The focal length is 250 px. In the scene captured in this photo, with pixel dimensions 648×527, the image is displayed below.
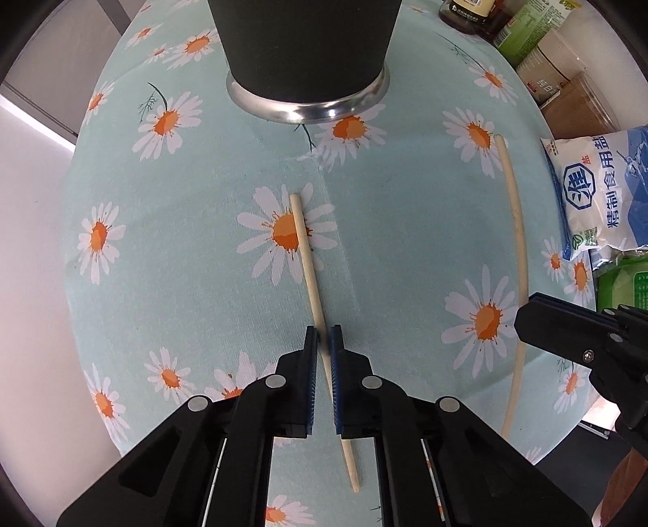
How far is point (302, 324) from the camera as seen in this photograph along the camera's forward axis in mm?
130

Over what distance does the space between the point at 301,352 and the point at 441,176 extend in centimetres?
13.0

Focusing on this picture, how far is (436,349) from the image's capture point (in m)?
0.132

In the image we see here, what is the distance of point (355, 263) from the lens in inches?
5.24

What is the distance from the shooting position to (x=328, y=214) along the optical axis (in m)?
0.134

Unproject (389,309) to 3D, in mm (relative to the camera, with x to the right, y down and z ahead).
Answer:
(34, 21, 132)

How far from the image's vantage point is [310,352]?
0.330ft

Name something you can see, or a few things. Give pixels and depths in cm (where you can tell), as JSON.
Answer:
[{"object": "daisy-print bench", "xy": [195, 251], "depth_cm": 13.0}, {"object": "black holder", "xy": [304, 45]}]

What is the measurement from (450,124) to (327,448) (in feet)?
0.762

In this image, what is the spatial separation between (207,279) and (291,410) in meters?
0.091

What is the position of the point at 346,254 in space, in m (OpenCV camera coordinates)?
(0.011, -0.009, 0.133)

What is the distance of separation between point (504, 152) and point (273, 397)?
0.137m

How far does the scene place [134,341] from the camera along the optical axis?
0.125 metres

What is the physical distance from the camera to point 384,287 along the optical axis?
0.133 meters

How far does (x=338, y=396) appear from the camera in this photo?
7.5 centimetres
